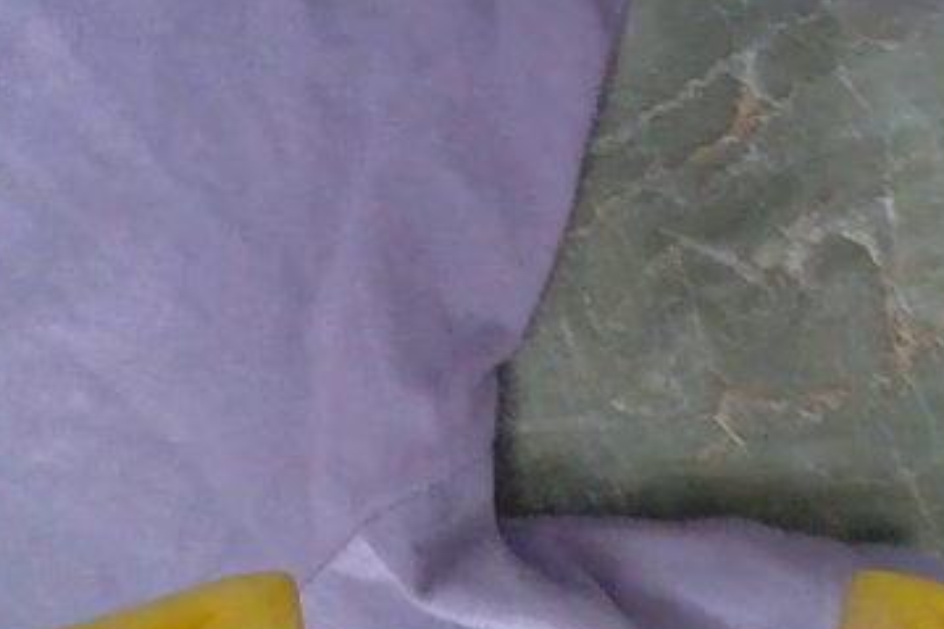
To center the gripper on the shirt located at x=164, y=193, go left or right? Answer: Left
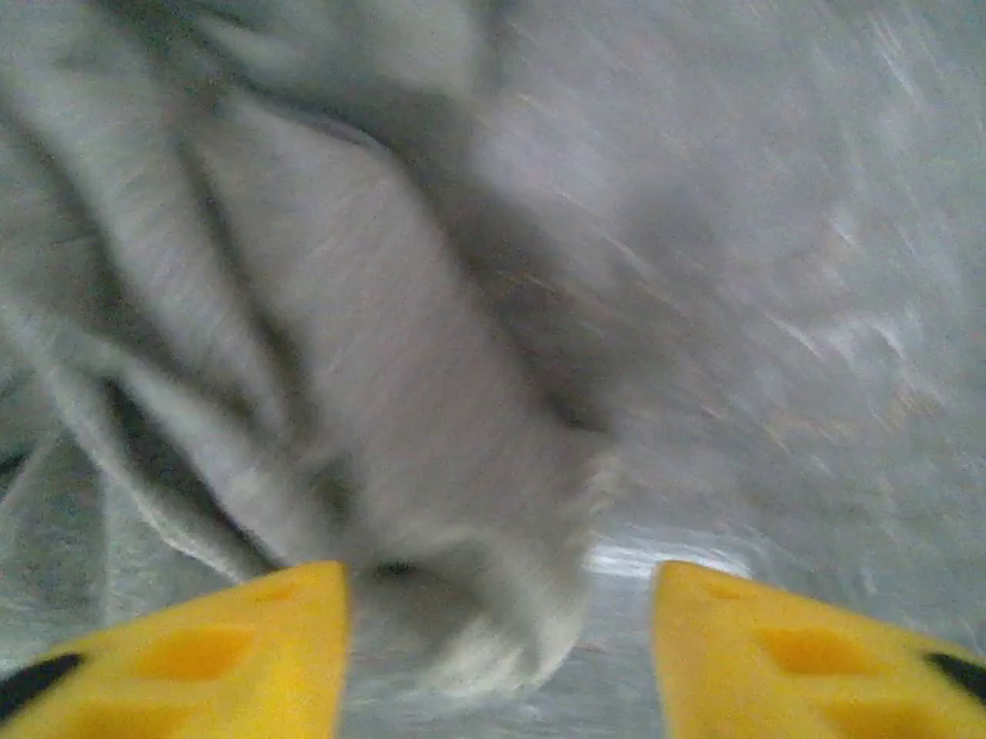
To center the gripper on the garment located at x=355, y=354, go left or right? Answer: Left
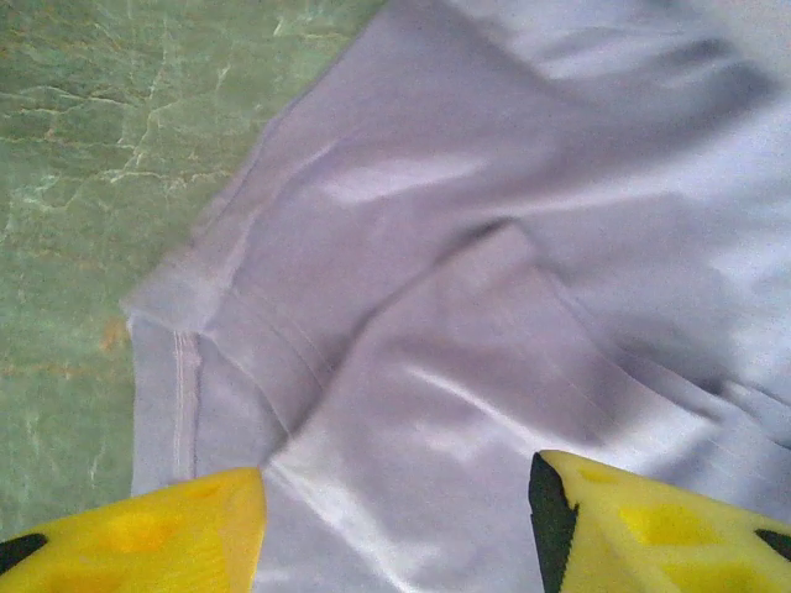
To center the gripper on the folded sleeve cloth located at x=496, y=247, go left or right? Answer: Right
